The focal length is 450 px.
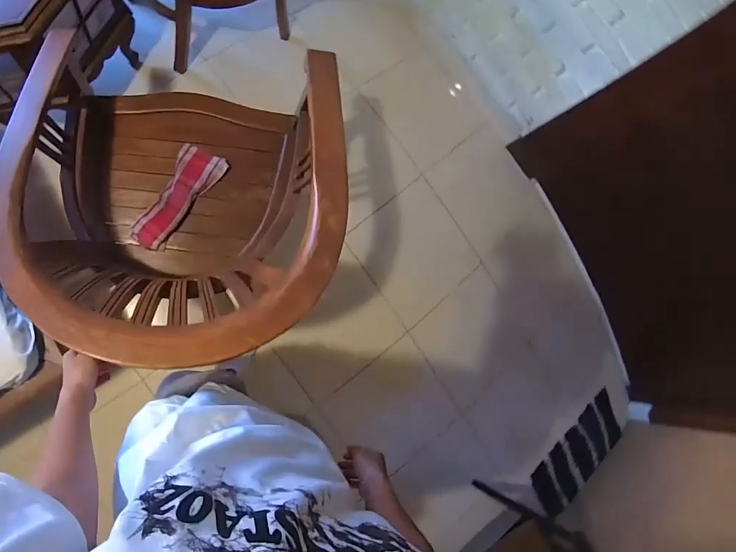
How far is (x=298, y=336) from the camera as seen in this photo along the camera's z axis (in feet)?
4.444

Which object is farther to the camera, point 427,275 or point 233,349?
point 427,275

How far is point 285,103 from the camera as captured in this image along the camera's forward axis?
4.687 feet

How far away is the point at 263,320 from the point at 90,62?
2.866 ft

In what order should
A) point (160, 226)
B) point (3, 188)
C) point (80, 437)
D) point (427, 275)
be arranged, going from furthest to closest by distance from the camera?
point (427, 275) → point (160, 226) → point (3, 188) → point (80, 437)

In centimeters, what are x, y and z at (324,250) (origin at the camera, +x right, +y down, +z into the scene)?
(-6.5, -3.8, 65.2)

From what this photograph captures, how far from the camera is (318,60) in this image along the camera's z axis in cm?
75.7

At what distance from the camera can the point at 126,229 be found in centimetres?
87.0

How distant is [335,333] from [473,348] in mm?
502

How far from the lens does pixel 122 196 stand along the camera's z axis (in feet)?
2.849

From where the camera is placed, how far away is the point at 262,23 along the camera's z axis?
1.418m

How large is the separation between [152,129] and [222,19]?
741 mm

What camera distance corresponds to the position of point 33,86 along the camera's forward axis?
54.8 centimetres

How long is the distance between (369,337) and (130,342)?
3.214 feet

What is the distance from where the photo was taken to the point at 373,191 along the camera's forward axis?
1462 mm

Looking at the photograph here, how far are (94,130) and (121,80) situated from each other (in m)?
0.501

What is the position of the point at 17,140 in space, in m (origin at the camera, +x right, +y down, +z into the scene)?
(-0.541, -0.208, 0.513)

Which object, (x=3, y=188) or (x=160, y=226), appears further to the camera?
(x=160, y=226)

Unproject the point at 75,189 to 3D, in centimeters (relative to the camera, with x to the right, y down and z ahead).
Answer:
(-59.7, -17.4, 76.0)

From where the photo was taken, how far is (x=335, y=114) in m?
0.735

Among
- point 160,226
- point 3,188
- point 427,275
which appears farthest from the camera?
point 427,275

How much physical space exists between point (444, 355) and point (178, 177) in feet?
3.418

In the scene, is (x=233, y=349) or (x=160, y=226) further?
(x=160, y=226)
